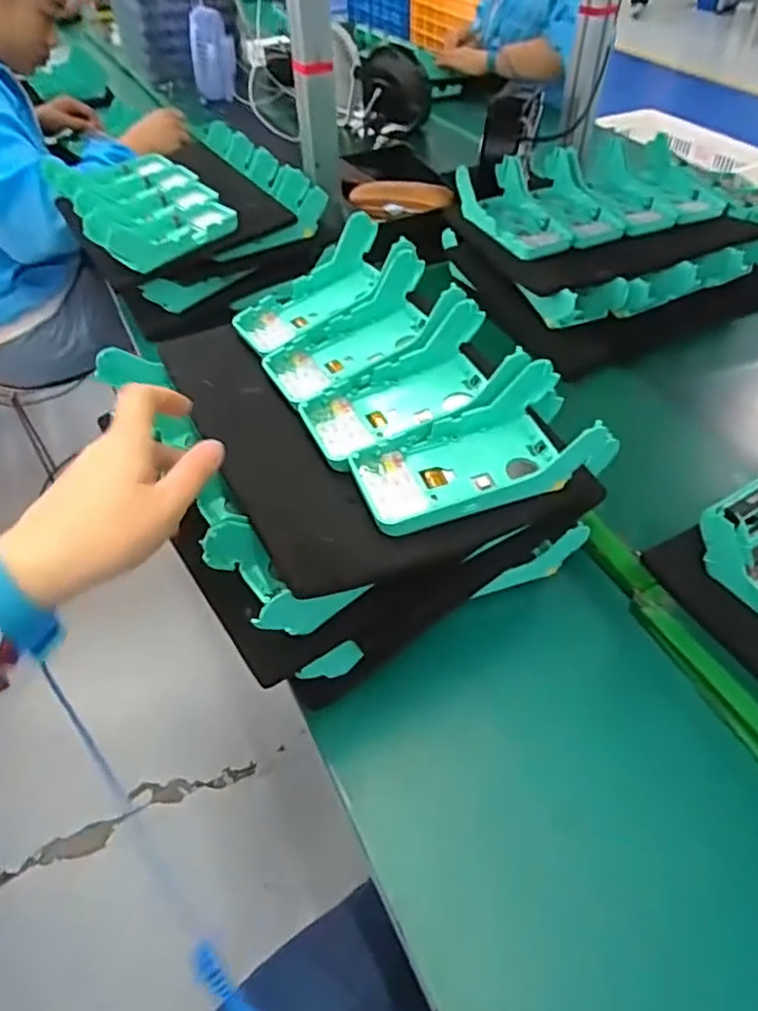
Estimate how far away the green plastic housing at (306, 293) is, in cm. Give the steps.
Opposite edges: (244, 340), (377, 223)
Physical span ≈ 17.0 cm
Span in pixels = √((377 - 244)² + (340 - 223)²) = 177 px
Focal length ≈ 630 px
Distance from the camera = focal length × physical span / span in pixels = 630 × 17.0 / 177 = 60.5 cm
